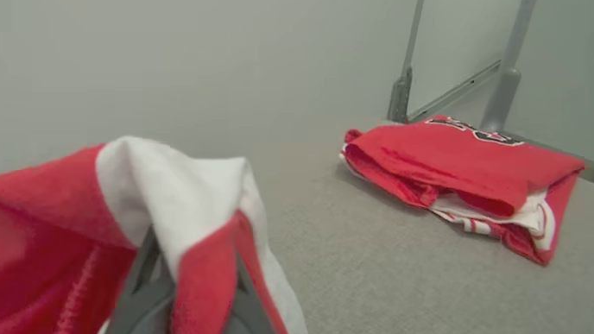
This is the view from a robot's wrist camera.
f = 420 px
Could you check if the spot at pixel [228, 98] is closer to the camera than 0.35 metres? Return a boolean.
false
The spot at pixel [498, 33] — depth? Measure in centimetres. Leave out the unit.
149
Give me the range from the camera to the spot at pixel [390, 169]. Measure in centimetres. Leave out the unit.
42
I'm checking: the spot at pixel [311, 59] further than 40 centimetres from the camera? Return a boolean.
true
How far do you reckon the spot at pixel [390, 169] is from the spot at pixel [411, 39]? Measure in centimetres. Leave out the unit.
84
